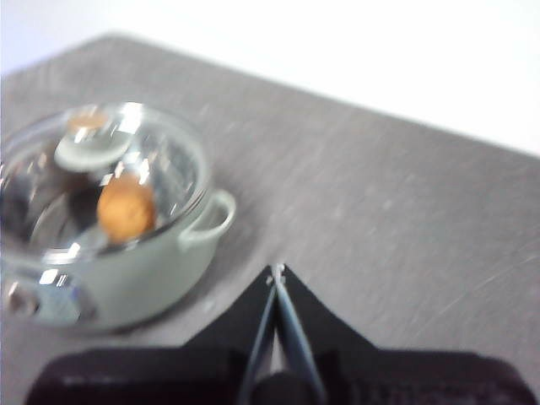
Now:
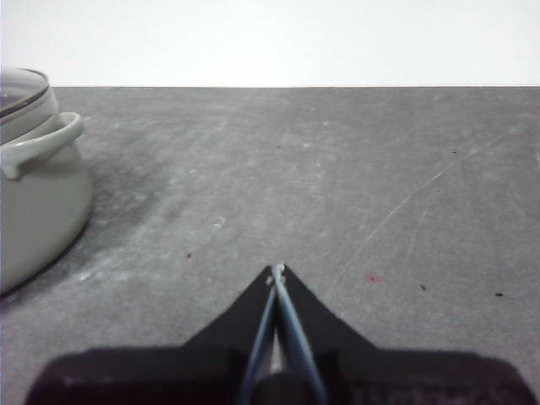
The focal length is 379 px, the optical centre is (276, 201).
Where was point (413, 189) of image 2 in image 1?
[469, 286]
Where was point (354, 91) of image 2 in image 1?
[447, 136]
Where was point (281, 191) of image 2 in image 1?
[359, 256]
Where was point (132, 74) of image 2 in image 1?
[243, 61]
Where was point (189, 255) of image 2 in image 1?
hidden
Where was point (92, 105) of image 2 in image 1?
[207, 92]
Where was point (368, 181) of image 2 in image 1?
[433, 266]
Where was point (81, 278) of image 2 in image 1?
[208, 304]
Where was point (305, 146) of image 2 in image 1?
[387, 204]
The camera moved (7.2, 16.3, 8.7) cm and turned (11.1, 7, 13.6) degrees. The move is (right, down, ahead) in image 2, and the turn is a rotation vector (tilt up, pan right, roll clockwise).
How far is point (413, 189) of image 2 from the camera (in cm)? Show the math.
In image 1: (469, 286)
Lens distortion: small
Corrected for the turn = (469, 286) rotated by (-11.1, -7, -13.6) degrees = (445, 316)
Parallax in y = 316 - 189 = 127 px
Pixels from centre = 316 - 201 = 115 px
Depth = (focal length * move down - pixels from centre * move ahead) / parallax = (379 * 16.3 - 115 * 8.7) / 127 = (6177.7 - 1000.5) / 127 = 5177.2 / 127 = 40.8 cm
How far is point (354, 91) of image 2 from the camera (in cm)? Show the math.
In image 1: (447, 136)
Lens distortion: small
Corrected for the turn = (447, 136) rotated by (-11.1, -7, -13.6) degrees = (381, 180)
Parallax in y = 180 - 91 = 89 px
Pixels from centre = 180 - 201 = -21 px
Depth = (focal length * move down - pixels from centre * move ahead) / parallax = (379 * 16.3 - (-21) * 8.7) / 89 = (6177.7 - (-182.7)) / 89 = 6360.4 / 89 = 71.5 cm
